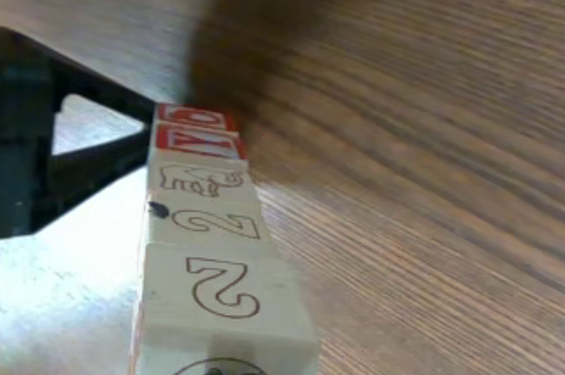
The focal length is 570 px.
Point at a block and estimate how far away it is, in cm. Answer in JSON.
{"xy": [223, 319], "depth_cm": 9.5}
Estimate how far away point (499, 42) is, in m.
0.166
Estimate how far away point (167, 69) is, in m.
0.248
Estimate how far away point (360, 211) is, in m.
0.203
